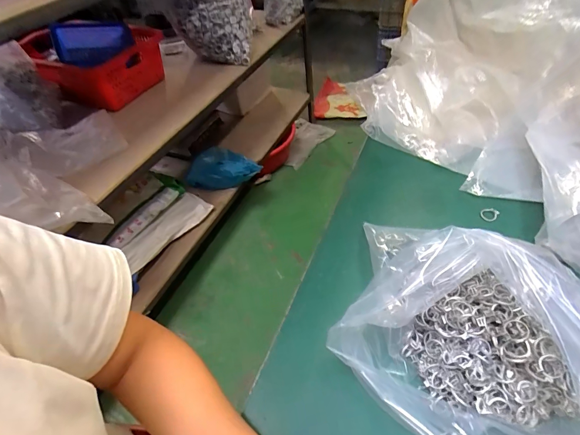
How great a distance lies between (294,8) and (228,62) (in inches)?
13.72

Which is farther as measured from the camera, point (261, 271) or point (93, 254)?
point (261, 271)

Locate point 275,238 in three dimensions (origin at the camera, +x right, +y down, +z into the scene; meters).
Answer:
(-0.067, 0.095, 1.494)

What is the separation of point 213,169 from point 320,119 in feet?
2.650

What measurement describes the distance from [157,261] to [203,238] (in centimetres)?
18.5

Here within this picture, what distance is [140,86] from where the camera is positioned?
1.114 metres

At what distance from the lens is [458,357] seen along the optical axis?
1.014 feet

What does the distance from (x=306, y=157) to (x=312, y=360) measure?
1385 millimetres

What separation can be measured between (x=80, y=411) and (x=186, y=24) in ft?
3.909

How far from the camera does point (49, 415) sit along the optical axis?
187 mm

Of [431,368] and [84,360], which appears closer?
[84,360]

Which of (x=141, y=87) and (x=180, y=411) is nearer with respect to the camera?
(x=180, y=411)

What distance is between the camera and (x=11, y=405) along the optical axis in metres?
0.170

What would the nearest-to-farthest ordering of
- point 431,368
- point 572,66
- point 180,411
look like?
point 180,411 < point 431,368 < point 572,66

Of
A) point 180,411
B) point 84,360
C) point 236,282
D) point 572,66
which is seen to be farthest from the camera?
point 236,282

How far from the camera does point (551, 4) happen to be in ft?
1.861

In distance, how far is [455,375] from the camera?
31.8 cm

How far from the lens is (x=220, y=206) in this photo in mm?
1297

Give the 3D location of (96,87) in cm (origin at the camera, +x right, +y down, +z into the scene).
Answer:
(-59.8, -40.2, 101.2)

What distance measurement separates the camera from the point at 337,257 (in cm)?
45.7

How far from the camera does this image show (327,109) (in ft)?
6.007

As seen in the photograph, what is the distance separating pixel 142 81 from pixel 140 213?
44.8cm

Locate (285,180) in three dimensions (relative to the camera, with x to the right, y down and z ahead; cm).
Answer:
(-2.3, -18.2, 160.2)
